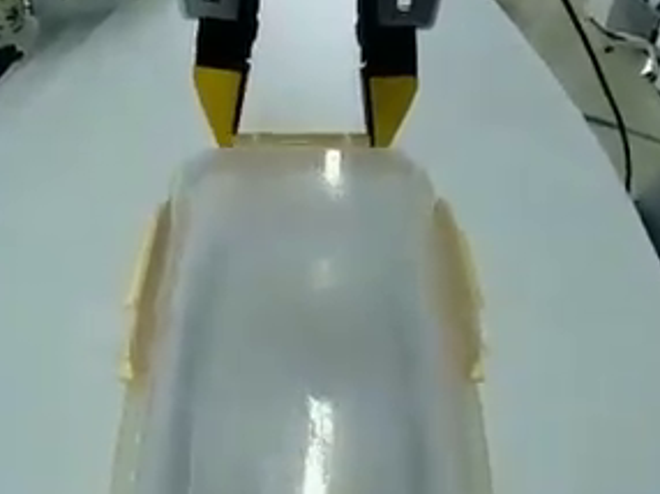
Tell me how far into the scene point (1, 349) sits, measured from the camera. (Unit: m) ~0.219 m.
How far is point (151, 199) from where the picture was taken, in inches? ~11.6 in.
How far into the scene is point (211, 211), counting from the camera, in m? ~0.207 m.
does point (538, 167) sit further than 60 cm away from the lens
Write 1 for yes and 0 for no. 0
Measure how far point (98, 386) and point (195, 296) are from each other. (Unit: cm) ~7.5 cm.
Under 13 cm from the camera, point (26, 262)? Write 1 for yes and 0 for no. 0
